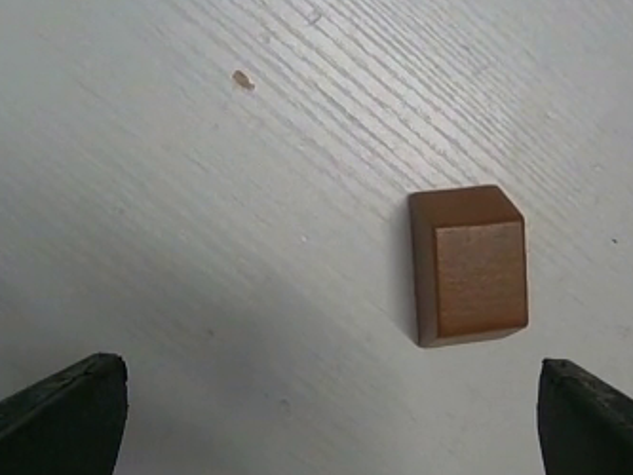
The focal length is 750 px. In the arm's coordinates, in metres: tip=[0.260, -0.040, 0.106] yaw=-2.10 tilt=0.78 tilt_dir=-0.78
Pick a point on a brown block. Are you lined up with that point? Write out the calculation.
Brown block: at (468, 230)
Spot straight below the gripper: (270, 302)
Offset right in the image ≈ 0.057 m
Offset up in the image ≈ 0.023 m
Image right, in the arm's axes = (cos(yaw), sin(yaw)) = (cos(-2.10), sin(-2.10)) = (-0.505, -0.863)
Image up, in the arm's axes = (-sin(yaw), cos(yaw)) = (0.863, -0.505)
Move = offset right × image right + offset up × image up = 0.057 × (-0.505, -0.863) + 0.023 × (0.863, -0.505) = (-0.009, -0.061) m
New position = tip + move = (0.260, -0.040) + (-0.009, -0.061) = (0.251, -0.101) m
Length of the move = √((-0.009)² + (-0.061)²) = 0.062 m
Lined up (within 0.02 m)? 0.062 ≥ 0.02, so no
